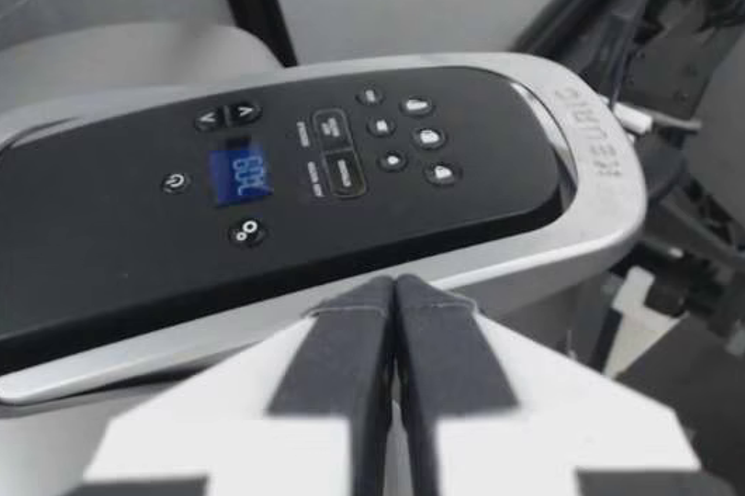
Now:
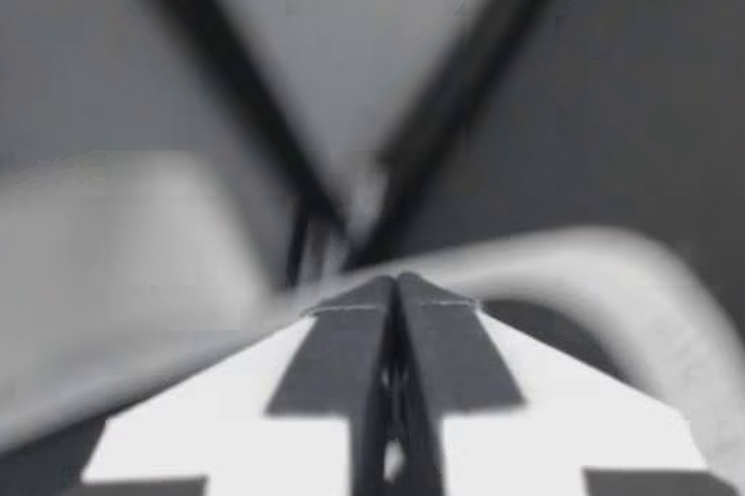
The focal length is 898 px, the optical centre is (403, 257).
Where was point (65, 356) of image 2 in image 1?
[163, 89]
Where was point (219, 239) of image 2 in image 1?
[273, 60]
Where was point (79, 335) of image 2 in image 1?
[173, 82]
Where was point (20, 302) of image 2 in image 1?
[133, 65]
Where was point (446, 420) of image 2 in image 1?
on the gripper
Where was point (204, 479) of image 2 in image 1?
on the gripper
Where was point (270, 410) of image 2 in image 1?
on the gripper
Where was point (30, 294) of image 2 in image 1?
[141, 61]
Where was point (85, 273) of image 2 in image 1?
[180, 55]
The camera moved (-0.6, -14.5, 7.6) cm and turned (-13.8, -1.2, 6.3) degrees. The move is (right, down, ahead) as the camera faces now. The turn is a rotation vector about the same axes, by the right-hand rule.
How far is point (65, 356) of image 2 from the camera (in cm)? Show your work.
Match in image 1: (163, 89)
Lens distortion: small
Without the rotation = (163, 89) rotated by (13.8, 1.2, -6.3) degrees = (135, -119)
Disparity in y = -119 - 356 = -475 px
Pixels from centre = -119 - 257 = -376 px
Depth = (focal length * move down - pixels from centre * move ahead) / disparity = (898 * (-14.5) - (-376) * 7.6) / (-475) = (-13021 - (-2857.6)) / (-475) = -10163.4 / (-475) = 21.4 cm
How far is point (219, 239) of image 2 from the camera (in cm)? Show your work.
Match in image 1: (273, 60)
Lens distortion: small
Without the rotation = (273, 60) rotated by (13.8, 1.2, -6.3) degrees = (247, -166)
Disparity in y = -166 - 239 = -405 px
Pixels from centre = -166 - 257 = -423 px
Depth = (focal length * move down - pixels from centre * move ahead) / disparity = (898 * (-14.5) - (-423) * 7.6) / (-405) = (-13021 - (-3214.8)) / (-405) = -9806.2 / (-405) = 24.2 cm
